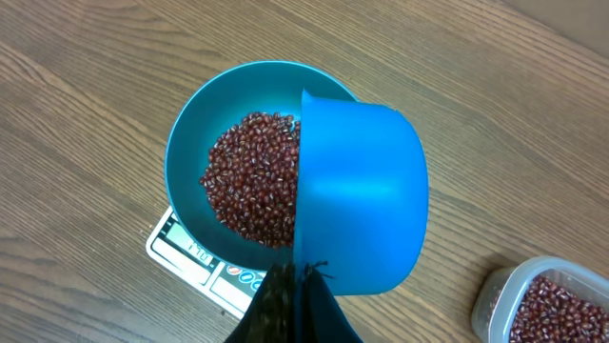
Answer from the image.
camera-nearest of point [349, 21] and the smooth blue scoop at [362, 191]: smooth blue scoop at [362, 191]
point [194, 157] camera distance (millimeters): 275
camera proximity point [454, 57] vs point [180, 249]: point [180, 249]
distance camera to point [546, 322] (millimeters): 287
point [520, 79] camera depth (millimeters): 374
the smooth blue scoop at [362, 191]–point [546, 322] distance (millimeters): 309
